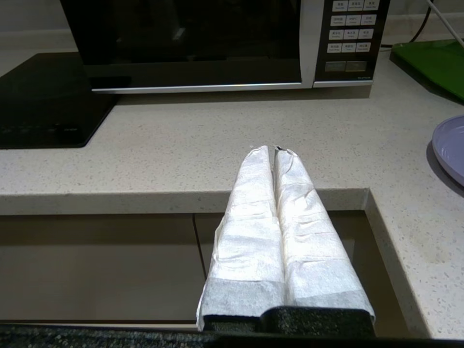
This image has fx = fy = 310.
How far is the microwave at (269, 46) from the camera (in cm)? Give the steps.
Physical size ≈ 47.7 cm
Opposite edges: (77, 46), (379, 46)
Apparent size = 379 - 77 = 302 px
Distance from the camera = focal length × physical size / apparent size = 310 × 47.7 / 302 = 49.0 cm
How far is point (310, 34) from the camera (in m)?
0.467
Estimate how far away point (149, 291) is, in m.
0.544
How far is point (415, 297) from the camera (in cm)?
26.4
